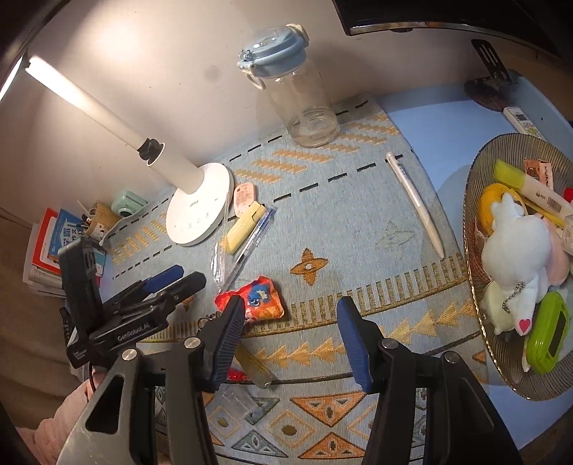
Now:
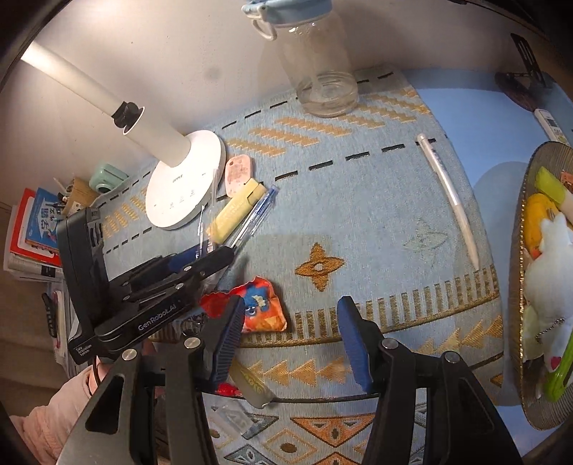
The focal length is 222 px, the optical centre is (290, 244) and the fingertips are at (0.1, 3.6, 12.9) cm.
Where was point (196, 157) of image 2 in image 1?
[208, 185]
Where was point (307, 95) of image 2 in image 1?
[297, 130]
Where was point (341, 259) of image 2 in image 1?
[325, 259]
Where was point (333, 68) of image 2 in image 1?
[315, 104]
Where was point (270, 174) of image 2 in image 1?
[269, 197]
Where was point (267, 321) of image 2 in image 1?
[268, 310]
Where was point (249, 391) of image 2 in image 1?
[255, 375]
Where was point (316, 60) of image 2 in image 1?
[300, 99]
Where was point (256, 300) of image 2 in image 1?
[260, 294]
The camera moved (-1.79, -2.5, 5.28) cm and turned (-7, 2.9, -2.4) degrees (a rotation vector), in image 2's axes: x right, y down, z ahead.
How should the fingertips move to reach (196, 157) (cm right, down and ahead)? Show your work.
In image 1: (208, 185)
Lens distortion: too large to triangulate
Estimated depth ≈ 26.6 cm
Right of the camera ≈ -12.9 cm
Down from the camera ≈ -12.0 cm
From the fingertips = (right, down, depth) - fingertips = (-12.9, -12.0, 26.6) - (0.1, 3.6, 12.9) = (-13.0, -15.6, 13.7) cm
Would closing now pinch that exact spot? no
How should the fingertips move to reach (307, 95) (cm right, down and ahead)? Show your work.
In image 1: (297, 130)
Lens distortion: too large to triangulate
Estimated depth ≈ 20.7 cm
Right of the camera ≈ 1.9 cm
Down from the camera ≈ -16.7 cm
From the fingertips = (right, down, depth) - fingertips = (1.9, -16.7, 20.7) - (0.1, 3.6, 12.9) = (1.8, -20.3, 7.8) cm
Would closing now pinch that exact spot? no
